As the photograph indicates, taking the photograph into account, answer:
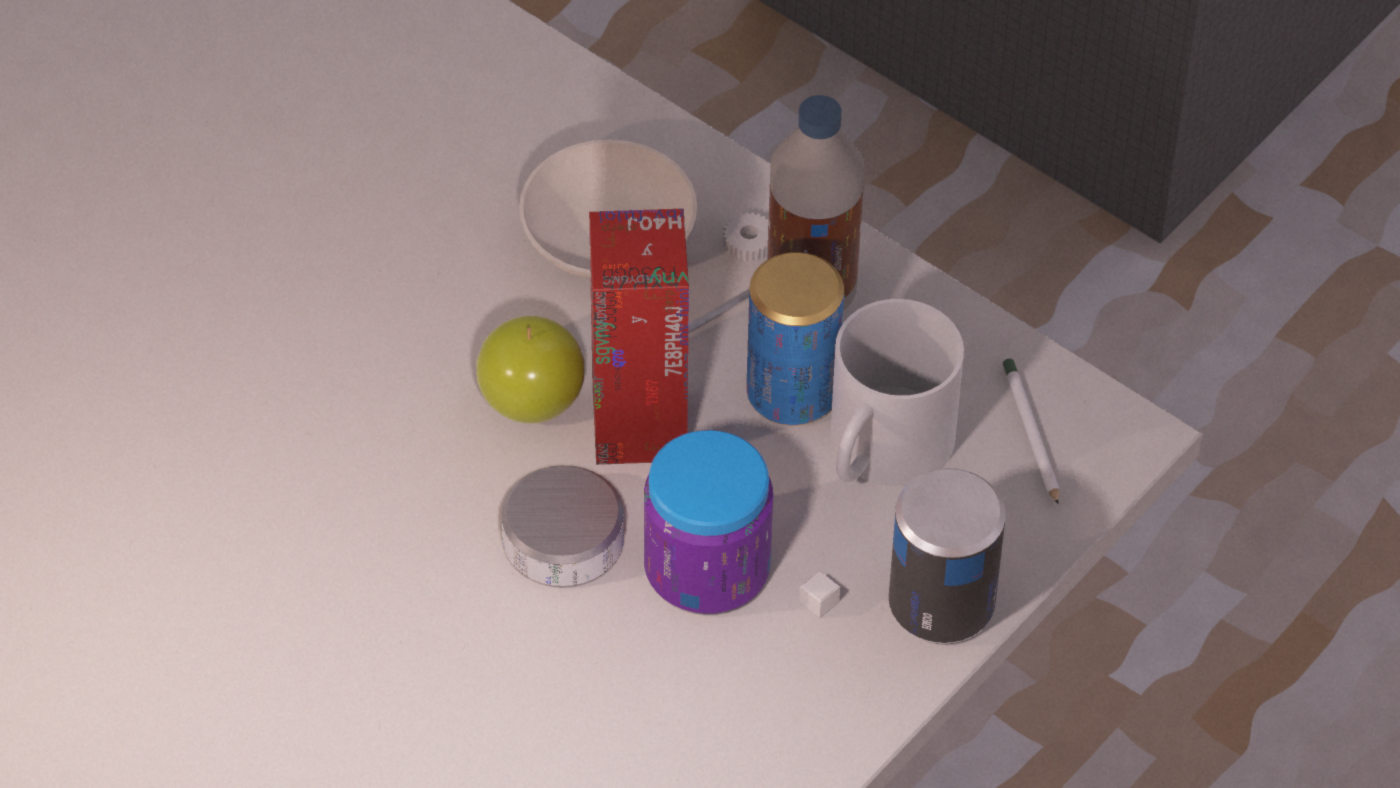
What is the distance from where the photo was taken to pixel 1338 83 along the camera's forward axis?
4126 mm

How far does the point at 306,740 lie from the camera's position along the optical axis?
270.8 centimetres

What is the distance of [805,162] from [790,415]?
0.183 m

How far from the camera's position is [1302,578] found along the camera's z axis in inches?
147.32

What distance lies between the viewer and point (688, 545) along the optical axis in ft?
8.888

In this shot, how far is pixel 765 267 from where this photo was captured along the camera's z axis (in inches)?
110.58

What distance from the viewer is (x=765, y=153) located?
13.319 feet

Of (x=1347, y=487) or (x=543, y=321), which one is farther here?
(x=1347, y=487)

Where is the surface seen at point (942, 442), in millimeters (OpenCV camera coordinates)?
(171, 34, 2828)

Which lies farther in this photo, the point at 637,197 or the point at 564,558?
the point at 637,197

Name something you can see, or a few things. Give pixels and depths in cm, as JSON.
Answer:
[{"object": "bowl", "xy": [597, 187], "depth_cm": 300.3}]

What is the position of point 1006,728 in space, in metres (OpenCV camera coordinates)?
(0.277, 0.303, 3.636)

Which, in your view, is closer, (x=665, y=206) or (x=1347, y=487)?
(x=665, y=206)

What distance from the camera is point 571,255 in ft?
9.736

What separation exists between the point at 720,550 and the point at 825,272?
225 millimetres

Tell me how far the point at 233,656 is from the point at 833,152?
0.545m

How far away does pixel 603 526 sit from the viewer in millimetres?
2777

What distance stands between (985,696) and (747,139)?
70.7cm
